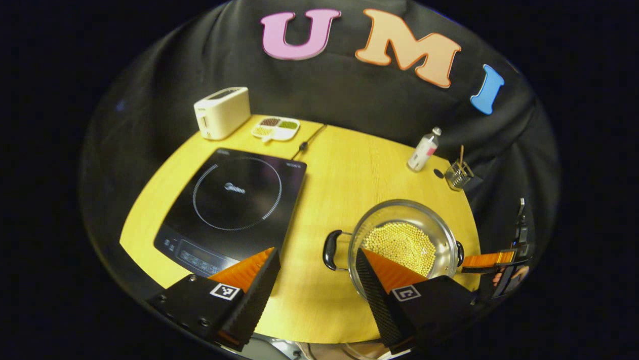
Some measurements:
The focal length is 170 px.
Q1. How far into the scene is the yellow wooden tabletop near x=344, y=170, counting from the camera?
A1. 44.4 cm

Q2. Say the depth of point x=456, y=198.
A2. 43.5 cm

Q3. How far away does the cream two-slot toaster near x=222, y=112 sit from the point where this was shot?
A3. 40.3 cm

